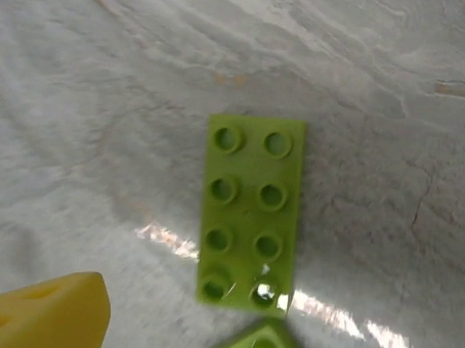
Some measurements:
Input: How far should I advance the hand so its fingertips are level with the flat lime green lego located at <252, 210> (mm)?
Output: Around 37 mm to go.
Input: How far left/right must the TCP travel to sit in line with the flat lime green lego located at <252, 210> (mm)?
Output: My estimate is 11 mm left.
